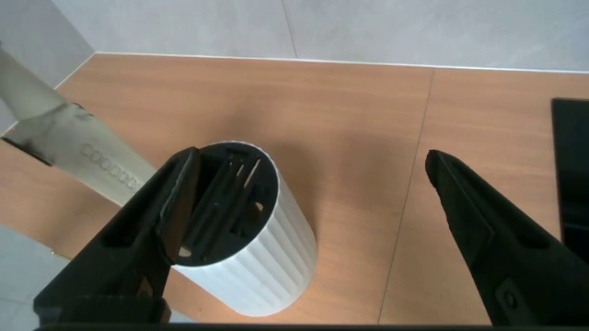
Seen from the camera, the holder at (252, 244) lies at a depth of 27cm.
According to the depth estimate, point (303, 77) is 74cm from the camera.
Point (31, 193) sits 69cm from the camera.
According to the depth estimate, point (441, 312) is 37cm from the camera.
